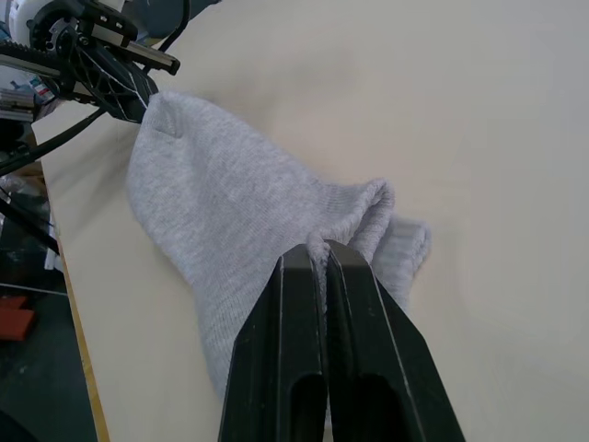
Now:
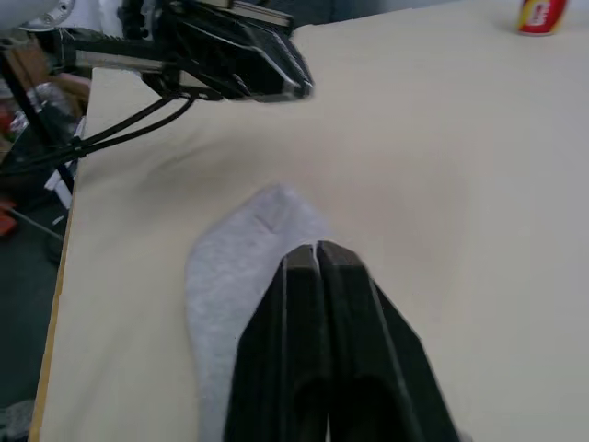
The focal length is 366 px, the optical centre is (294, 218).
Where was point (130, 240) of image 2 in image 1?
[111, 227]
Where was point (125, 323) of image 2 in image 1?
[128, 277]
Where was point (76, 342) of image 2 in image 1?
[95, 305]
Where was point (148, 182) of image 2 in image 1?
[111, 184]
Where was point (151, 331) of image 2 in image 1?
[149, 271]
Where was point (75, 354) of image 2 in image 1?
[97, 313]
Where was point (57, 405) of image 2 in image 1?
[96, 345]
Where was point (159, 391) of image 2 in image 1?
[169, 301]
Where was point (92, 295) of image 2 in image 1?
[95, 274]
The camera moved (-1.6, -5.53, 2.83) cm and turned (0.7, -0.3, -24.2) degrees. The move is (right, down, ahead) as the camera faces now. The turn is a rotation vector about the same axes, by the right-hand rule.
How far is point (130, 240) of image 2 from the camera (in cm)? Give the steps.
In image 1: (111, 227)
Lens distortion: small
Without the rotation = (111, 227) rotated by (-0.7, 0.3, 24.2) degrees = (125, 156)
Parallax in y = 156 − 240 = -84 px
Pixels from centre = 156 − 218 = -62 px
Depth = (focal length × move down − pixels from centre × move ahead) / parallax = (366 × (-5.53) − (-62) × 2.83) / (-84) = (-2023.98 − (-175.46)) / (-84) = -1848.52 / (-84) = 22.0 cm
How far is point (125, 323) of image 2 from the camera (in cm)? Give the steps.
In image 1: (128, 277)
Lens distortion: small
Without the rotation = (128, 277) rotated by (-0.7, 0.3, 24.2) degrees = (120, 209)
Parallax in y = 209 − 323 = -114 px
Pixels from centre = 209 − 218 = -9 px
Depth = (focal length × move down − pixels from centre × move ahead) / parallax = (366 × (-5.53) − (-9) × 2.83) / (-114) = (-2023.98 − (-25.47)) / (-114) = -1998.51 / (-114) = 17.5 cm
